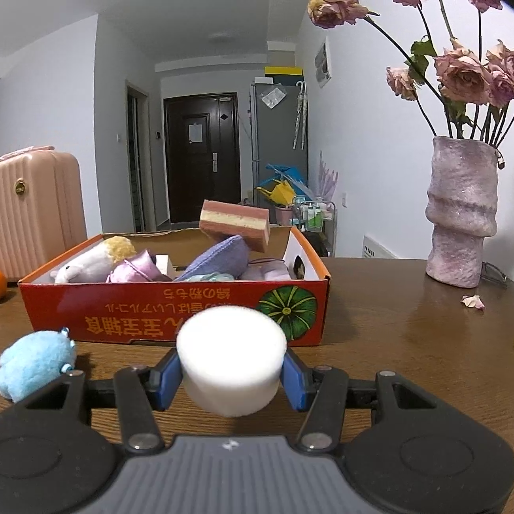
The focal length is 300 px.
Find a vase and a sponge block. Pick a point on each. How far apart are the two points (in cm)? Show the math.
Vase: at (464, 179), depth ≈ 31.2 cm
Sponge block: at (221, 220), depth ≈ 30.0 cm
Difference in the image plane ≈ 36.7 cm
Depth difference = 31.2 - 30.0 = 1.2 cm
Total distance = √(difference in the image plane² + depth difference²) = √(36.7² + 1.2²) = 36.7 cm
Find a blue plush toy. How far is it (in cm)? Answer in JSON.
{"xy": [38, 358], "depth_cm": 19.9}
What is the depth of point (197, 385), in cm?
12.0
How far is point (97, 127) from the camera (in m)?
2.251
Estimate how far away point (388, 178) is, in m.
1.032
